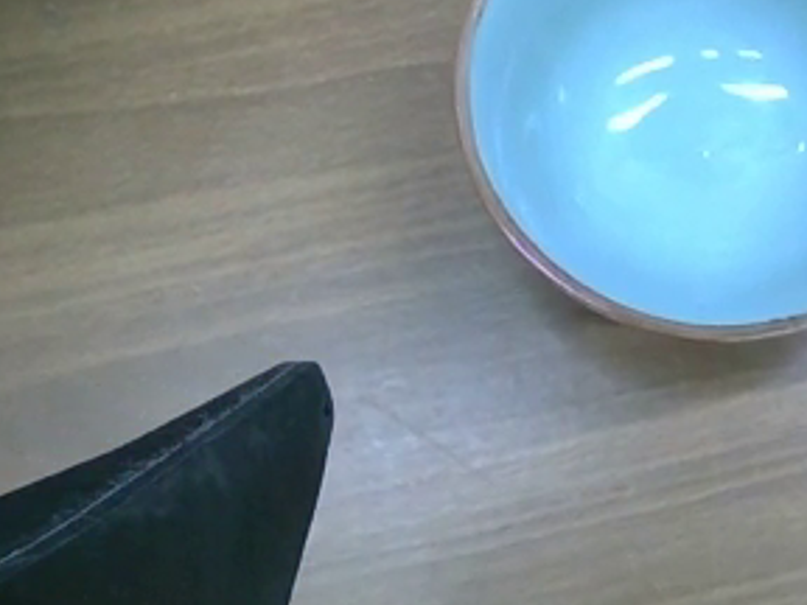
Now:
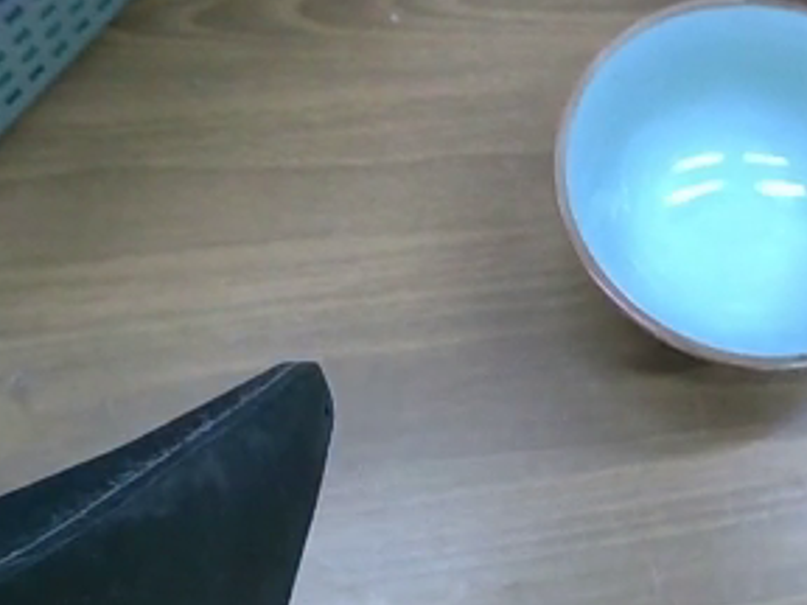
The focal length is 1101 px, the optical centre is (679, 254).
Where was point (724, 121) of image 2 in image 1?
[679, 10]
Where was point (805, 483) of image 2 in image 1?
[804, 437]
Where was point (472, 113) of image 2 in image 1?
[382, 16]
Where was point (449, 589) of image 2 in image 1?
[396, 592]
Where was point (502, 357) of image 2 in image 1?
[438, 314]
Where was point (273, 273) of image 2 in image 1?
[162, 235]
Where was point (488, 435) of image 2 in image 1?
[428, 409]
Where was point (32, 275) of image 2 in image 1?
out of view
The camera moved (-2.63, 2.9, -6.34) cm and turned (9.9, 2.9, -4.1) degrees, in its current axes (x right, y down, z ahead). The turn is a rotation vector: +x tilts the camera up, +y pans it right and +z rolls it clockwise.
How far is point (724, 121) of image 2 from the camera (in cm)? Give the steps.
Match in image 1: (679, 10)
Lens distortion: small
Corrected for the turn = (679, 10) rotated by (-9.9, -2.9, 4.1) degrees = (634, 202)
Shift in x = 634 - 724 = -90 px
Pixels from centre = 634 - 679 = -45 px
Depth = (focal length · move right - pixels from centre · move ahead) / shift = (1101 · (-2.63) - (-45) · (-6.34)) / (-90) = (-2895.63 - 285.3) / (-90) = -3180.93 / (-90) = 35.3 cm
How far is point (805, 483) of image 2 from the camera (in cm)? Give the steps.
Match in image 1: (804, 437)
Lens distortion: small
Corrected for the turn = (804, 437) rotated by (-9.9, -2.9, 4.1) degrees = (731, 646)
Shift in y = 646 - 483 = 163 px
Pixels from centre = 646 - 254 = 392 px
Depth = (focal length · move down - pixels from centre · move ahead) / shift = (1101 · 2.9 - 392 · (-6.34)) / 163 = (3192.9 - (-2485.28)) / 163 = 5678.18 / 163 = 34.8 cm
